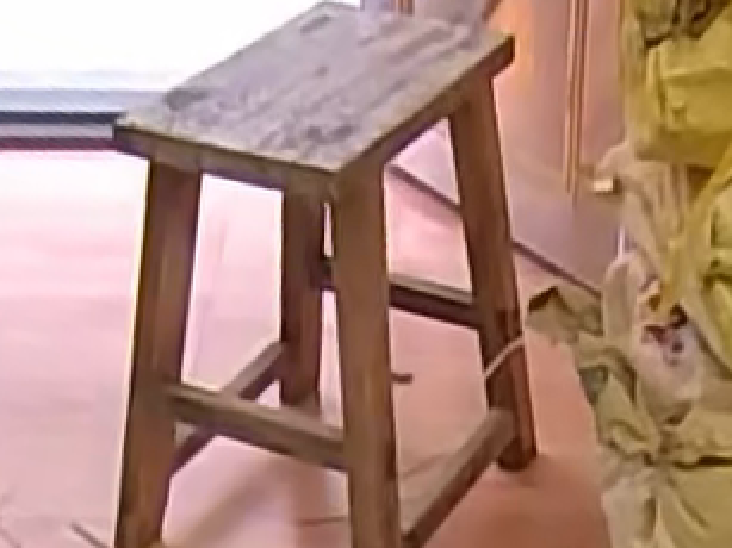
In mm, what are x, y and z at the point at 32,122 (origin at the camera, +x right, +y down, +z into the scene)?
(-544, -248, 2763)

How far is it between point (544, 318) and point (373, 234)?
172 millimetres

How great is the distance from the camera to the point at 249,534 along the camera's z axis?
192.3cm

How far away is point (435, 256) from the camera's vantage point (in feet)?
8.273

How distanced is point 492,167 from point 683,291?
65.5 cm

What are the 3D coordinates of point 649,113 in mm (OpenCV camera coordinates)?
(185, -105, 1061)

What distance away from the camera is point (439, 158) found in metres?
2.556

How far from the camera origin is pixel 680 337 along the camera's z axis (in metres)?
1.164

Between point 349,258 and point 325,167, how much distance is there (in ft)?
0.319

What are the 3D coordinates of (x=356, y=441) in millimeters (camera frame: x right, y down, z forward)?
(-9, 169, 1652)

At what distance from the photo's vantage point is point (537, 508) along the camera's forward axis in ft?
6.272

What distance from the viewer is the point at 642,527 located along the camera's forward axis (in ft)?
3.891

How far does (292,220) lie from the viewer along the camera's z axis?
6.490 ft

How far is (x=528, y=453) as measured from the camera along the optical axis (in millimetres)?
1988

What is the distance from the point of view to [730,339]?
101.7 cm

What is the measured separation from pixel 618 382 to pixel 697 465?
7.8 centimetres

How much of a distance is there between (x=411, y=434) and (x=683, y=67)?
126.0 centimetres
